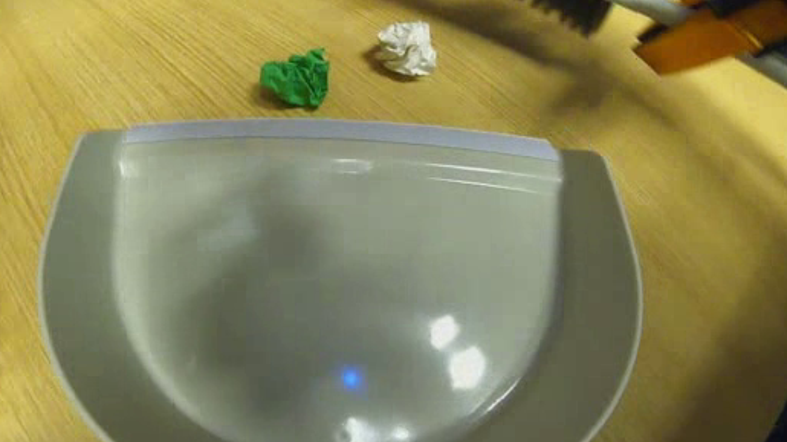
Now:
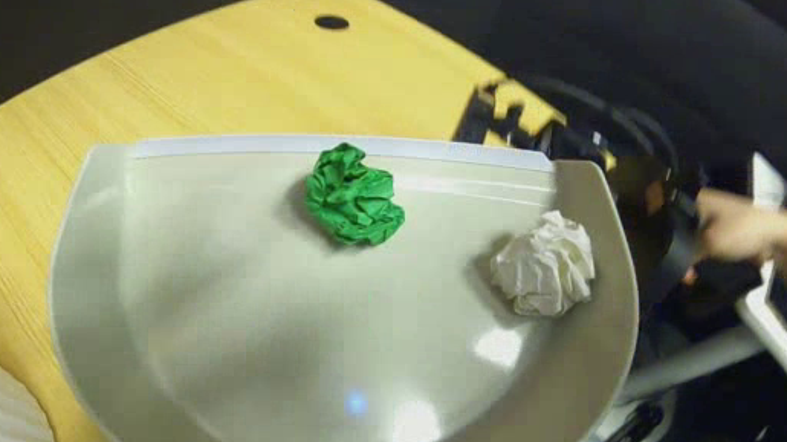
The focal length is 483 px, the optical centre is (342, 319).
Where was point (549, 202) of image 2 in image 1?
moved
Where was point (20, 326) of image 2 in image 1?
out of view
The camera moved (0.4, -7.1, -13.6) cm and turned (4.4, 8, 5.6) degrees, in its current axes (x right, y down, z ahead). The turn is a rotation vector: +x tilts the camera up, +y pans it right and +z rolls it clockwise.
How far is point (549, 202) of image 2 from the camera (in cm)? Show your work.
Match in image 1: it moved, so can't triangulate
Estimated depth ≈ 18.1 cm
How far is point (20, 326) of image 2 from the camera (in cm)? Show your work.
Match in image 1: out of view, so can't triangulate
Estimated depth ≈ 37.2 cm
